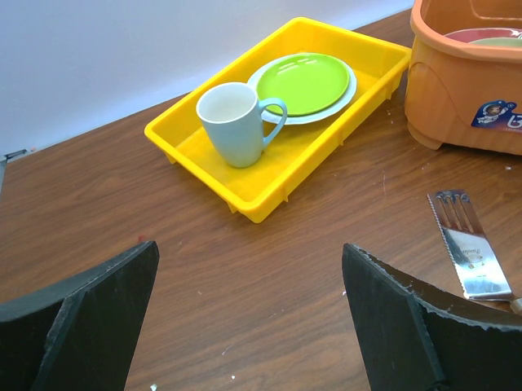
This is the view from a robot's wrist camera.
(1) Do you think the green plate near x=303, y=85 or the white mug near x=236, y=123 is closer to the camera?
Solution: The white mug
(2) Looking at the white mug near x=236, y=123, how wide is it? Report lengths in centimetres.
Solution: 11.4 cm
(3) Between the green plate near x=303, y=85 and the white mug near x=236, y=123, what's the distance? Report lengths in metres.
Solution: 0.175 m
